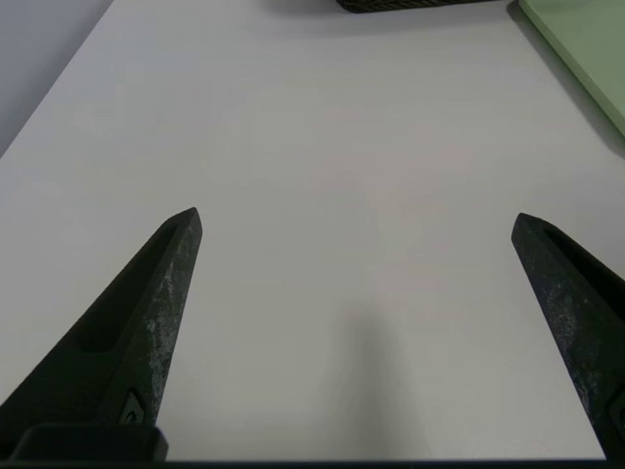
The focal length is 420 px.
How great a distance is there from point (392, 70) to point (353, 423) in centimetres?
27.8

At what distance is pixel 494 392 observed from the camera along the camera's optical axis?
0.171 m

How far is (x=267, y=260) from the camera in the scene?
0.225 metres

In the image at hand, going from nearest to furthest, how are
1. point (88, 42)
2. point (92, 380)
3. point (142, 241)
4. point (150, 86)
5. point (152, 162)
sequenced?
point (92, 380), point (142, 241), point (152, 162), point (150, 86), point (88, 42)

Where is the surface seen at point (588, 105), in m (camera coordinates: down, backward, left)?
(-0.092, -0.293, -0.198)

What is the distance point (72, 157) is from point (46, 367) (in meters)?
0.269

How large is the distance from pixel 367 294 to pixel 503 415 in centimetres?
7.8

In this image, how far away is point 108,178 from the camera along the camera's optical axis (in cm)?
27.9

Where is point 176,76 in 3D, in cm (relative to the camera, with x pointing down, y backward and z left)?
(-13.5, -36.1, 11.6)

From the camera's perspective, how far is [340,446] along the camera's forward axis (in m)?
0.162

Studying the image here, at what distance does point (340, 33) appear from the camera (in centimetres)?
39.3

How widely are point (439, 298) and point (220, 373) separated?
108 mm

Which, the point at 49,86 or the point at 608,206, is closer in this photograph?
the point at 608,206

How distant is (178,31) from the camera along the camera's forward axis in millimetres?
418

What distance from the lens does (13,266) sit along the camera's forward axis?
23.5 centimetres

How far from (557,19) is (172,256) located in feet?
1.407

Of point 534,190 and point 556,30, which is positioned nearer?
point 534,190

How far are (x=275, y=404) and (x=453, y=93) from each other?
0.845 feet

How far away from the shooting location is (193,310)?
208 millimetres

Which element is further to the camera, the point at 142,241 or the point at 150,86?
the point at 150,86

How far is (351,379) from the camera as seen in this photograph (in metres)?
0.179

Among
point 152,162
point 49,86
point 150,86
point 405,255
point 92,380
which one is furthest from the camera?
point 49,86

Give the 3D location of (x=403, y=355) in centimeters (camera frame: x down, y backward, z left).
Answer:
(5.4, -18.4, -4.0)
